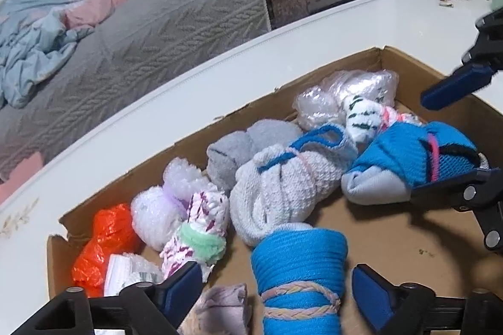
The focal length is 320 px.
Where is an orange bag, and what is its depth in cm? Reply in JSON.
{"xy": [109, 244], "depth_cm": 19.3}
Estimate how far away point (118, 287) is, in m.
0.171
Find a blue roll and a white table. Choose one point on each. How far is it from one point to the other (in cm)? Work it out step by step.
Blue roll: at (299, 270), depth ≈ 14.6 cm
White table: at (203, 74), depth ≈ 34.5 cm
Offset in the image plane ≈ 20.6 cm
Depth offset = 34.5 − 14.6 = 19.9 cm
Straight-line distance = √(offset in the image plane² + depth offset²) = √(20.6² + 19.9²) = 28.6 cm
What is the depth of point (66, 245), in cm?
20.3
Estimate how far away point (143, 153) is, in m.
0.289
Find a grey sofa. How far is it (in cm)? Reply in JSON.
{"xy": [152, 27], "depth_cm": 77.6}
